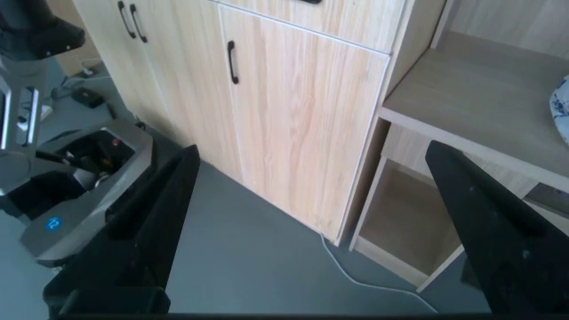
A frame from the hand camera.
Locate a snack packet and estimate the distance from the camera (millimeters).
I'd need a view that shows the snack packet, and this one doesn't.

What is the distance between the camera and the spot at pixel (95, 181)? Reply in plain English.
I'd estimate 1067 mm.

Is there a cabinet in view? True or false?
true

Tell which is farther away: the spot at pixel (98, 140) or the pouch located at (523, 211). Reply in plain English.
I can't spot any pouch.

